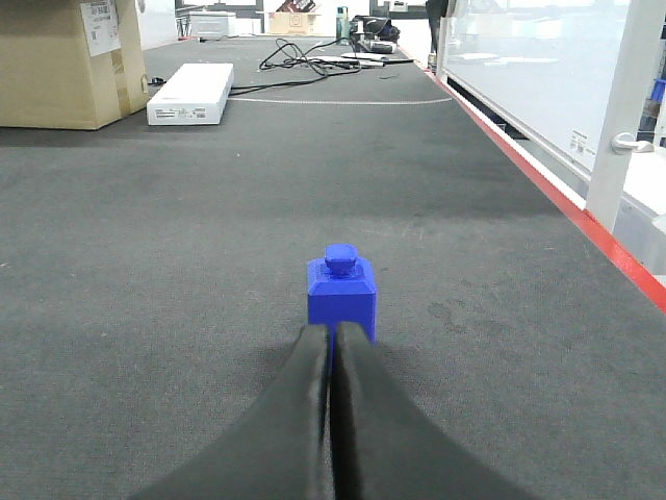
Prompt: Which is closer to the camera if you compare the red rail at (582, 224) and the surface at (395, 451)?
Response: The surface at (395, 451).

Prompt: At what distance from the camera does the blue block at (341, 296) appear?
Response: 33.7 cm.

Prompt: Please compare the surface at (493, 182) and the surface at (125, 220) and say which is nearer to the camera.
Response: The surface at (125, 220).

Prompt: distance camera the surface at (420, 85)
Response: 151.0 cm.

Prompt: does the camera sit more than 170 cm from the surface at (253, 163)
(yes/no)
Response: No.

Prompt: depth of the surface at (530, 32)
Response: 92.8 cm.

